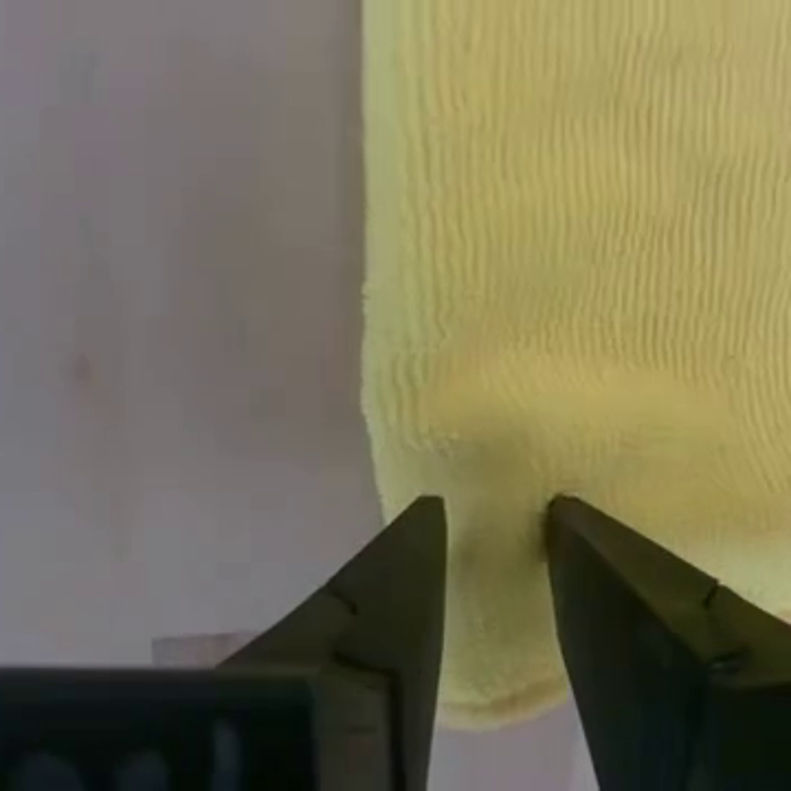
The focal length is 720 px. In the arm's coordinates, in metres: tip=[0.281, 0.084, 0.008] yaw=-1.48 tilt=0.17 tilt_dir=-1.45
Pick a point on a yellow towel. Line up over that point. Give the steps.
Yellow towel: pixel (493, 471)
Where the gripper would land: (481, 489)
Gap right in the image ~ 0.001 m
Gap up in the image ~ 0.003 m
Image right, in the arm's axes = (cos(yaw), sin(yaw)) = (cos(-1.48), sin(-1.48)) = (0.091, -0.996)
Image up, in the arm's axes = (-sin(yaw), cos(yaw)) = (0.996, 0.091)
Move = gap right * image right + gap up * image up = 0.001 * (0.091, -0.996) + 0.003 * (0.996, 0.091) = (0.003, -0.001) m
Target = tip + move = (0.281, 0.084) + (0.003, -0.001) = (0.284, 0.083) m
Length of the move = sqrt(0.003**2 + (-0.001)**2) = 0.003 m
Lined up before the move (within 0.02 m)? 0.003 < 0.02, so yes
